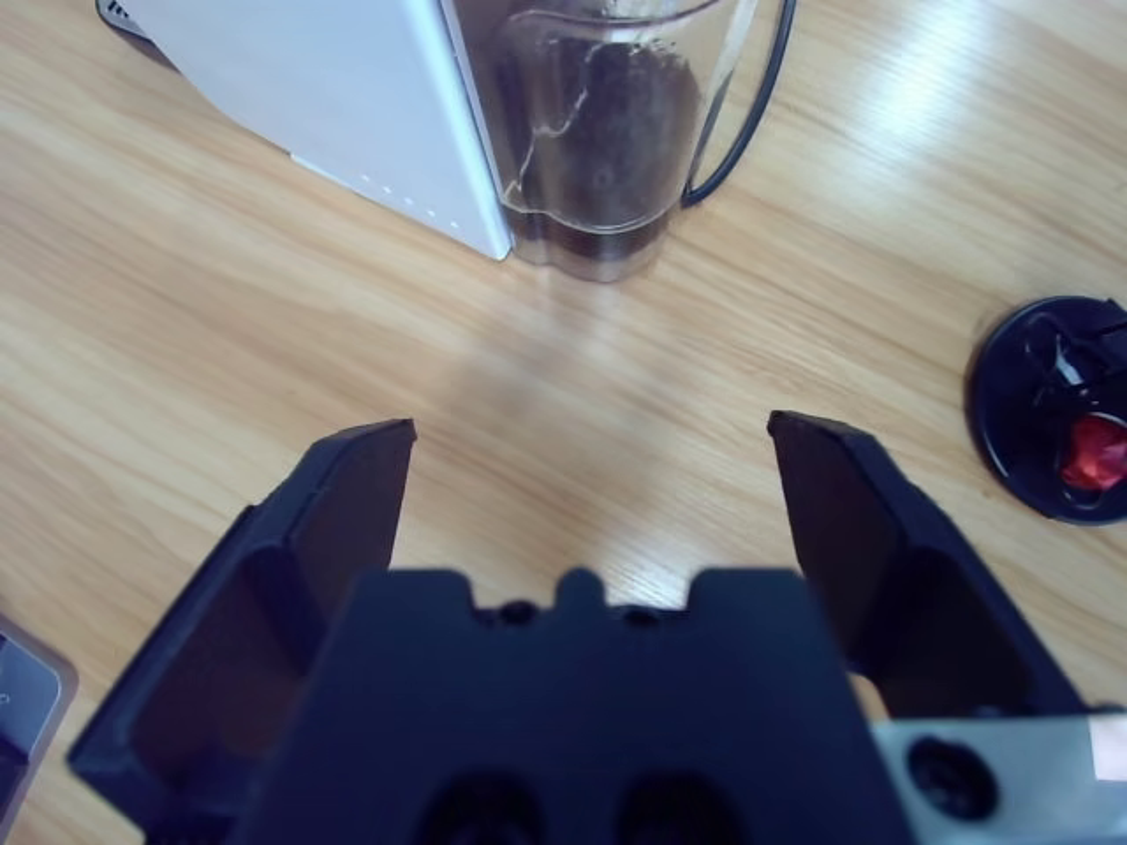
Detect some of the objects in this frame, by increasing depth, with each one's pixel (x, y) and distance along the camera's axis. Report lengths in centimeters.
1. clear plastic water tank: [594, 113], 14.7 cm
2. white appliance: [368, 95], 17.1 cm
3. red wrapped candy: [1097, 460], 20.8 cm
4. black cable: [691, 196], 25.4 cm

